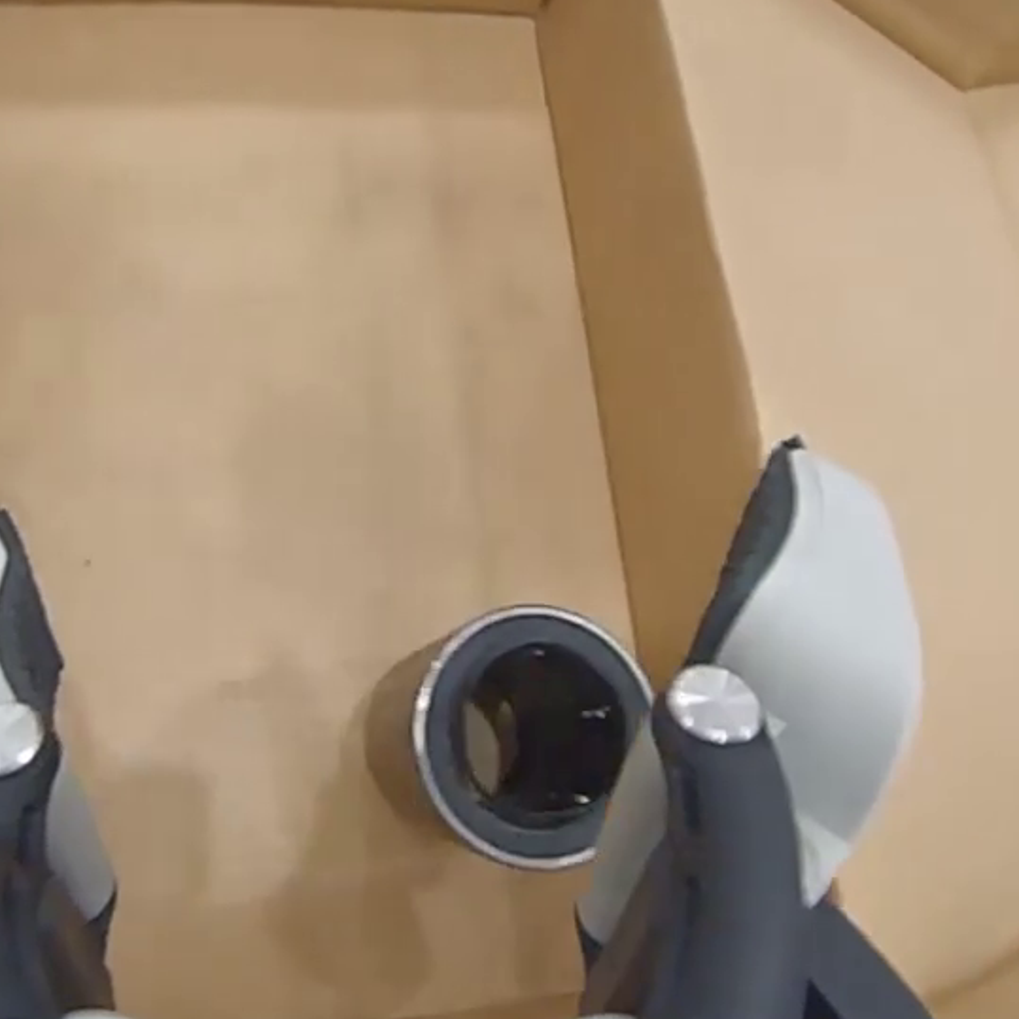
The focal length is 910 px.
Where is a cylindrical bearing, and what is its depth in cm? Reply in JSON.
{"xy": [503, 734], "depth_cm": 23.0}
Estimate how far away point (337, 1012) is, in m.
0.23
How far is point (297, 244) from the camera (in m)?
0.28
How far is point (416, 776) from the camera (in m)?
0.18
